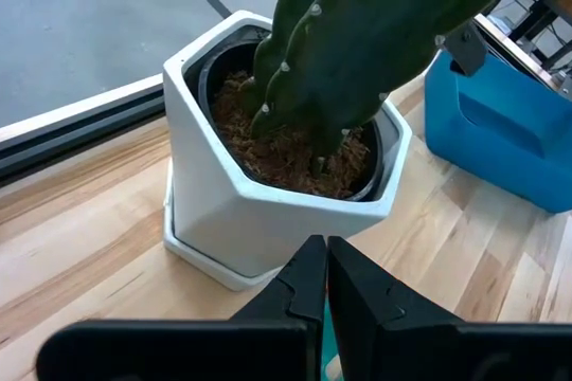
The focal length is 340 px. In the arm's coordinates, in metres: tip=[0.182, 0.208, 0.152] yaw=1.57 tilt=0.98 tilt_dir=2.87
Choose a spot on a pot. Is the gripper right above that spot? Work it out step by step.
Pot: at (287, 224)
Where the gripper would land: (228, 341)
Offset right in the picture ≈ 0.001 m
Offset up in the picture ≈ 0.034 m
Picture right, in the arm's axes = (cos(yaw), sin(yaw)) = (cos(1.57), sin(1.57)) = (0.001, 1.000)
Picture up, in the arm's axes = (-sin(yaw), cos(yaw)) = (-1.000, 0.001)
Move = offset right · picture right + offset up · picture up = 0.001 · (0.001, 1.000) + 0.034 · (-1.000, 0.001) = (-0.034, 0.001) m
New position = tip + move = (0.182, 0.208) + (-0.034, 0.001) = (0.148, 0.209) m
Distance to move = √((-0.034)² + 0.001²) = 0.034 m
Lined up (within 0.02 m)? 0.034 ≥ 0.02, so no
